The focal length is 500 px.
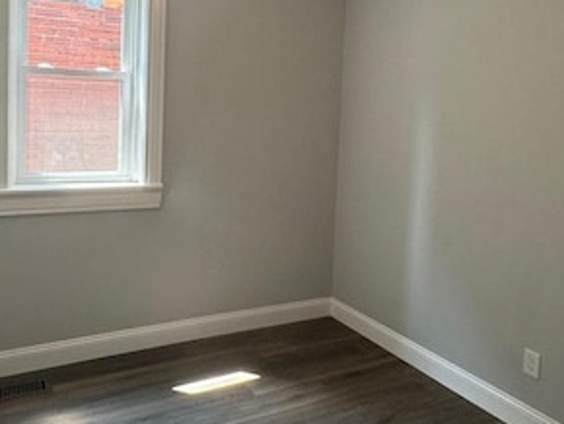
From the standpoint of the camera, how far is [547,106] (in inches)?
90.1

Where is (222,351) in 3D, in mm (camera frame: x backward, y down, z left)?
(-3134, 795, 373)

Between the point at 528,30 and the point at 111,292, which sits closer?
the point at 528,30

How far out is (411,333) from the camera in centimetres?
313

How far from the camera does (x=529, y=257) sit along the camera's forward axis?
8.05 ft

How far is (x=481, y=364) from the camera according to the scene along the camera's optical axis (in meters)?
2.74

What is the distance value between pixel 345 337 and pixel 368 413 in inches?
31.8

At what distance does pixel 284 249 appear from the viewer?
3.47 meters

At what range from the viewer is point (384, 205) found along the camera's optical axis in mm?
3219

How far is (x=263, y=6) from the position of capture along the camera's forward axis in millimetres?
3014

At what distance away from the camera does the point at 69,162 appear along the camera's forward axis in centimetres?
275

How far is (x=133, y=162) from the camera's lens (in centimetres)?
290

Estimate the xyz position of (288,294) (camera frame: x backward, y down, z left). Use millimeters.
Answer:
(-3564, 528, -27)

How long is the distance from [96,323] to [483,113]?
239cm

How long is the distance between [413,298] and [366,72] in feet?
4.69

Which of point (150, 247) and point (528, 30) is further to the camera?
point (150, 247)

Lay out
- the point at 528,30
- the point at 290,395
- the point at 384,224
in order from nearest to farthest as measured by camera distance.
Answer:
the point at 528,30 → the point at 290,395 → the point at 384,224

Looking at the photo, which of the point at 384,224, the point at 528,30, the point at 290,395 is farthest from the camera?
the point at 384,224

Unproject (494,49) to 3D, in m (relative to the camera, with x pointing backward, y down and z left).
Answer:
(-2.46, -0.83, -1.05)

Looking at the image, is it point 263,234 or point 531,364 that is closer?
point 531,364

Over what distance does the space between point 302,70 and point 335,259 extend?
1.36 m

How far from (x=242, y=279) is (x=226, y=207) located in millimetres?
495

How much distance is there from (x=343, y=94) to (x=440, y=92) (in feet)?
2.72
